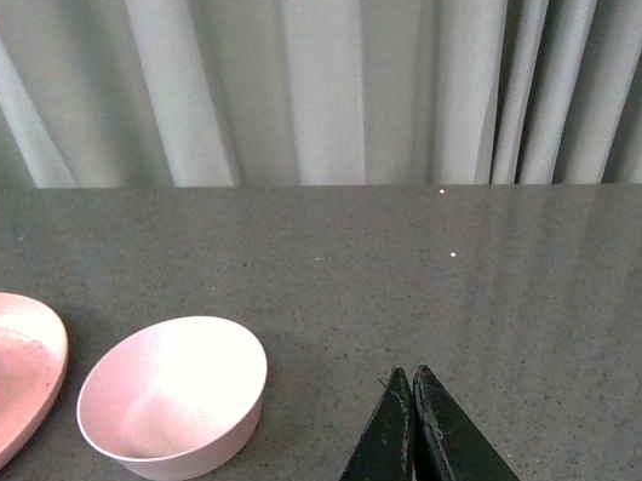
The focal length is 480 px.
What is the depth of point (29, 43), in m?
0.527
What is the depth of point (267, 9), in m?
0.530
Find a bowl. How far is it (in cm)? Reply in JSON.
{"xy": [171, 400], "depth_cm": 35.1}
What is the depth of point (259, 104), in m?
0.600
